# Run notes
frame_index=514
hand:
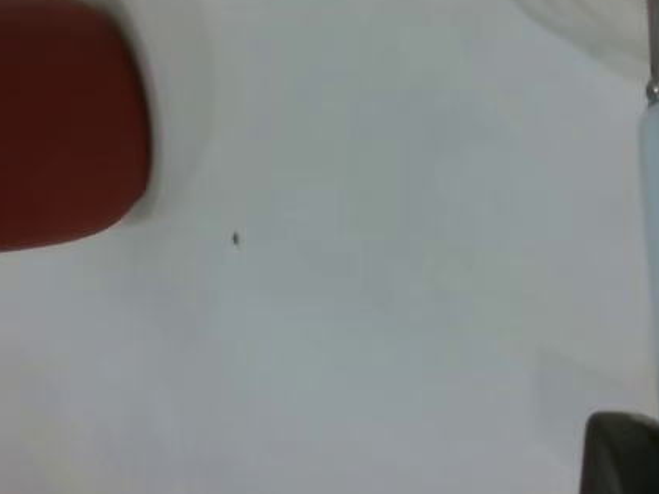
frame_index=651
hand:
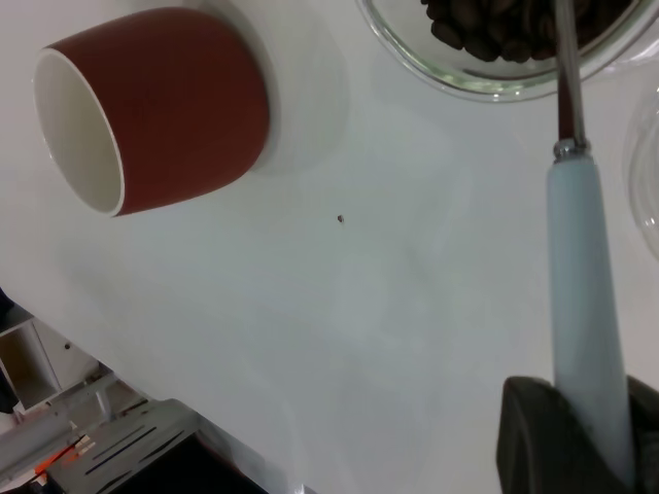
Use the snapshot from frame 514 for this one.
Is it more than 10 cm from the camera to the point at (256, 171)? yes
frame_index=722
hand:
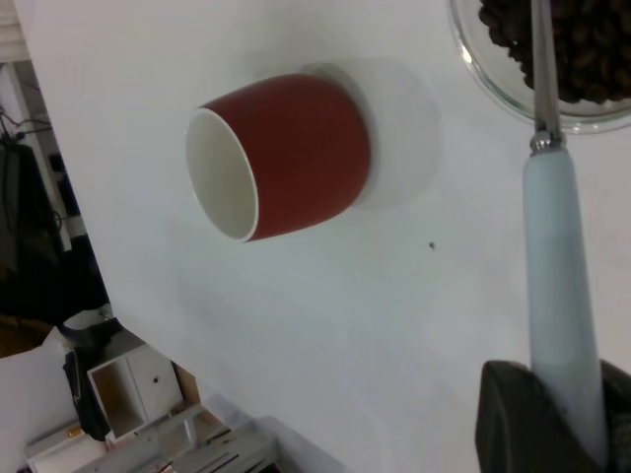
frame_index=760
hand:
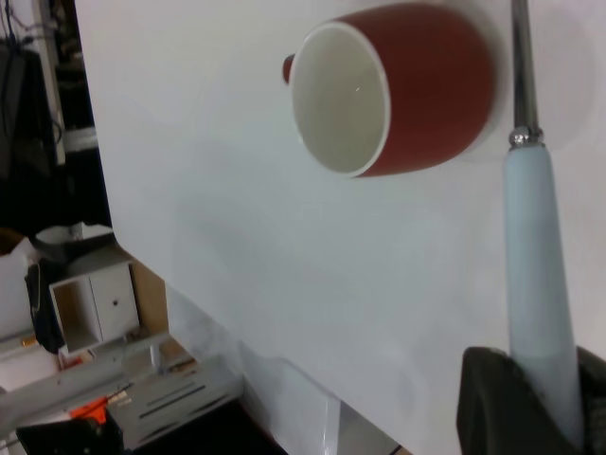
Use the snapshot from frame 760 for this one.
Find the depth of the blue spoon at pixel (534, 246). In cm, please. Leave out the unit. 11
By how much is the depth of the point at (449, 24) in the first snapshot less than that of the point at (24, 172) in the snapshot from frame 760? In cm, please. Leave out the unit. 117
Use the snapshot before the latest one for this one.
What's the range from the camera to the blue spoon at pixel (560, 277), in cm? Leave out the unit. 11
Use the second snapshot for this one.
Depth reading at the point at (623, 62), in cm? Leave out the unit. 20
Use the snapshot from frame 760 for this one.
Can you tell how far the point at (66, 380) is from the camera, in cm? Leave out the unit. 155
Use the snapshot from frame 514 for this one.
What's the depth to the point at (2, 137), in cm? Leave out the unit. 31
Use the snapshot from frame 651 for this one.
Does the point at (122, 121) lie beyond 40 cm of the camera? no
